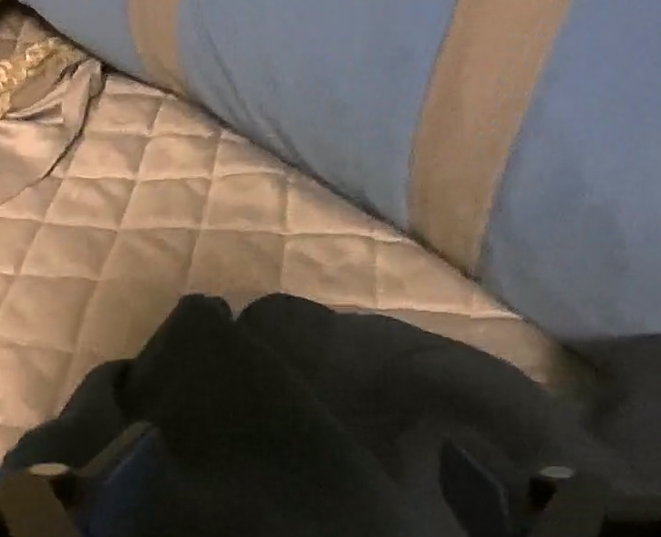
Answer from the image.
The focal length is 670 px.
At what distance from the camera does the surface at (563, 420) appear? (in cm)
Its depth is about 19.9 centimeters.
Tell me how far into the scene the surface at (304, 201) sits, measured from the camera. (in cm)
It's 34.1 centimeters away.
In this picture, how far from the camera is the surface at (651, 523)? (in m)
Depth: 0.078 meters.
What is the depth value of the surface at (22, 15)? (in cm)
It's roughly 48.7 centimeters from the lens.
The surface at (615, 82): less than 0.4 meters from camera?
Yes.
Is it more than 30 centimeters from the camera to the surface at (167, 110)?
Yes.
